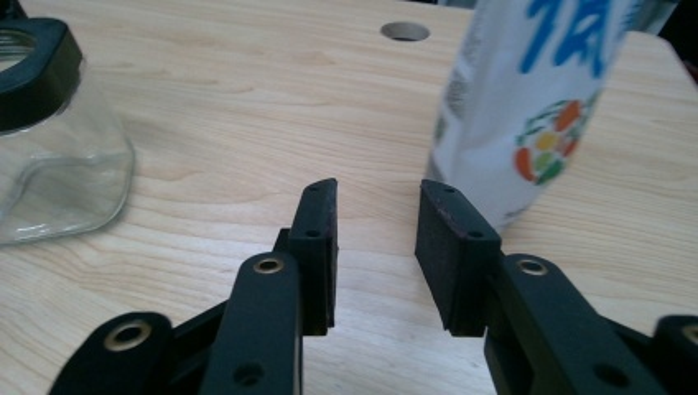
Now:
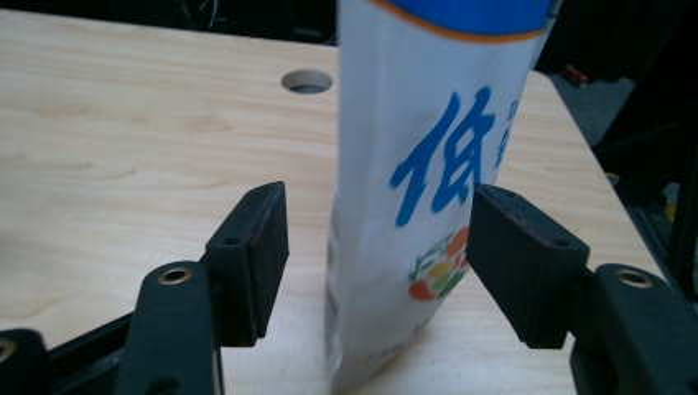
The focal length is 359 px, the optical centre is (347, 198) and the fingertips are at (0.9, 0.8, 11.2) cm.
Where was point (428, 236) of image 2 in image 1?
[546, 93]
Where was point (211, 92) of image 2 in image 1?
[317, 35]
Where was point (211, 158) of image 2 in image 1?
[317, 84]
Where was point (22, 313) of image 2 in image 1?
[170, 177]
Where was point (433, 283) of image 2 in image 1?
[536, 159]
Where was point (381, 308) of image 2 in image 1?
[486, 169]
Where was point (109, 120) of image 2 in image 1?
[231, 51]
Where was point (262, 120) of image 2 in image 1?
[362, 59]
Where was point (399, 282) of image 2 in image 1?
[507, 144]
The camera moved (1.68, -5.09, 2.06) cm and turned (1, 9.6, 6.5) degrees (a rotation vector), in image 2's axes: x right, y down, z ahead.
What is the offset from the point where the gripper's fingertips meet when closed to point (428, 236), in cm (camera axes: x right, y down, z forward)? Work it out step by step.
Match in image 1: (546, 93)
Lens distortion: small
Corrected for the turn = (546, 93) rotated by (-1, -9.6, -6.5) degrees = (461, 90)
Shift in y = 90 - 236 = -146 px
Pixels from centre = 90 - 198 = -108 px
Depth = (focal length · move down - pixels from centre · move ahead) / shift = (359 · (-5.09) - (-108) · 2.06) / (-146) = (-1827.31 - (-222.48)) / (-146) = -1604.83 / (-146) = 11.0 cm
Right of the camera = (x - centre x) · depth / focal length = (428 - 347) · 11.0 / 359 = 2.5 cm
Down from the camera = (y - centre y) · depth / focal length = (236 - 198) · 11.0 / 359 = 1.2 cm
From the fingertips = (right, down, depth) - fingertips = (2.5, 1.2, 11.0) - (0.9, 0.8, 11.2) = (1.6, 0.4, -0.2) cm
Would closing now pinch that exact spot? yes
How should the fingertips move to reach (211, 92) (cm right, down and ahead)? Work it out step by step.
Match in image 1: (317, 35)
Lens distortion: small
Corrected for the turn = (317, 35) rotated by (-1, -9.6, -6.5) degrees = (237, 45)
Shift in y = 45 - 92 = -47 px
Pixels from centre = 45 - 198 = -153 px
Depth = (focal length · move down - pixels from centre · move ahead) / shift = (359 · (-5.09) - (-153) · 2.06) / (-47) = (-1827.31 - (-315.18)) / (-47) = -1512.13 / (-47) = 32.2 cm
Right of the camera = (x - centre x) · depth / focal length = (211 - 347) · 32.2 / 359 = -12.2 cm
Down from the camera = (y - centre y) · depth / focal length = (92 - 198) · 32.2 / 359 = -9.5 cm
From the fingertips = (right, down, depth) - fingertips = (-12.2, -9.5, 32.2) - (0.9, 0.8, 11.2) = (-13.1, -10.3, 21.0) cm
Would closing now pinch that exact spot? no
